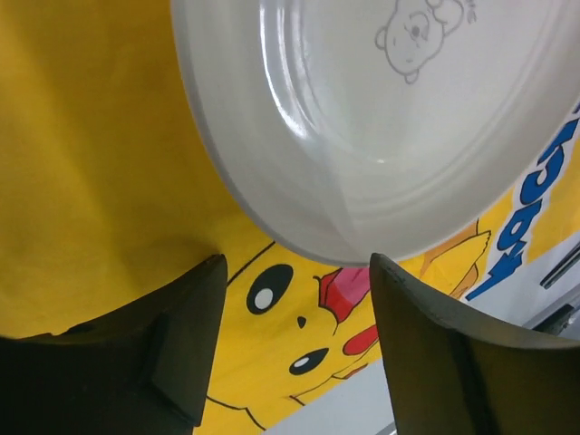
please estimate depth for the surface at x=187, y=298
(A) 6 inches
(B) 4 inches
B
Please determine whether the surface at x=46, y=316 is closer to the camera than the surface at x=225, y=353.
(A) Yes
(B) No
A
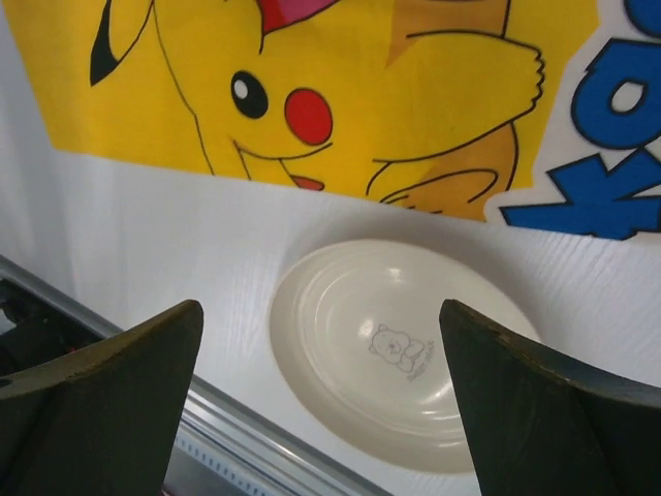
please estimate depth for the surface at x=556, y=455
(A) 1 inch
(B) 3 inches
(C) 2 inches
B
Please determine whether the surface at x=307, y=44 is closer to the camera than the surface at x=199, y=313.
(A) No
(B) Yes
A
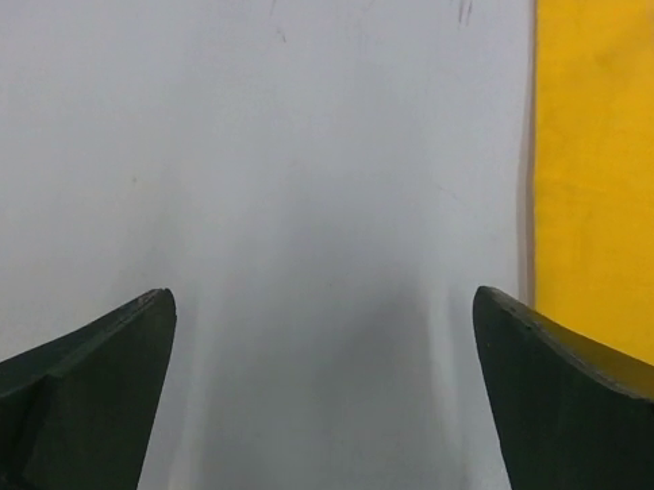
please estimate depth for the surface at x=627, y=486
3 inches
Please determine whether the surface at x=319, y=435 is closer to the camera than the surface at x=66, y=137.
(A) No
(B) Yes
B
